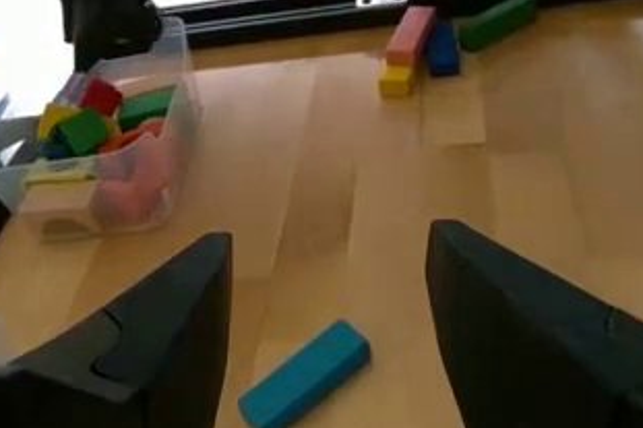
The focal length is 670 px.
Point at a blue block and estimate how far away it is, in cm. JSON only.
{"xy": [331, 358], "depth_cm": 36.2}
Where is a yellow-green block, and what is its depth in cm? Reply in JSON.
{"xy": [395, 77], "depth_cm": 55.2}
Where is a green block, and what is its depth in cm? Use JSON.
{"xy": [507, 17], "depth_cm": 57.9}
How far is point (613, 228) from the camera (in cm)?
39.9
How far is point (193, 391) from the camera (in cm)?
7.3
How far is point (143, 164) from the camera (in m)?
0.489
